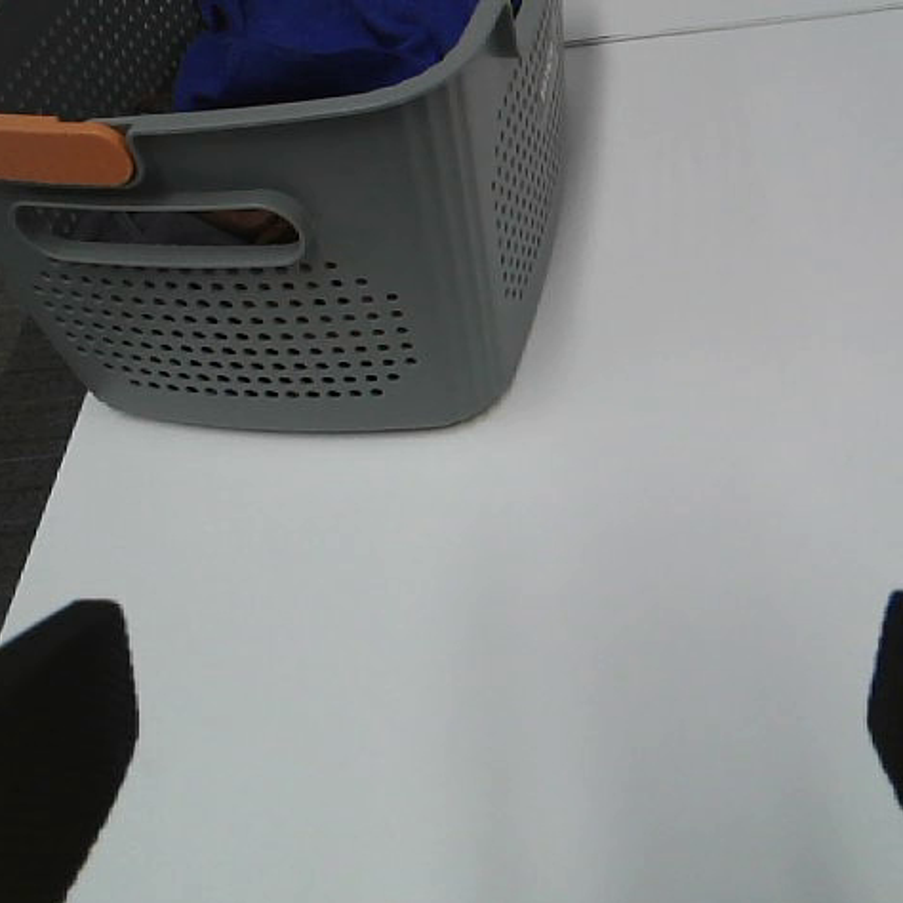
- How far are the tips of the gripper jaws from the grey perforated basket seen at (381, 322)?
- ~29.9 centimeters
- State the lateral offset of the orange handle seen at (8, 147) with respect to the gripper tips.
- Left by 17.3 centimeters
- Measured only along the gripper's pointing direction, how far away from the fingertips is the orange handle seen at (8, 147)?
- ~25.2 centimeters
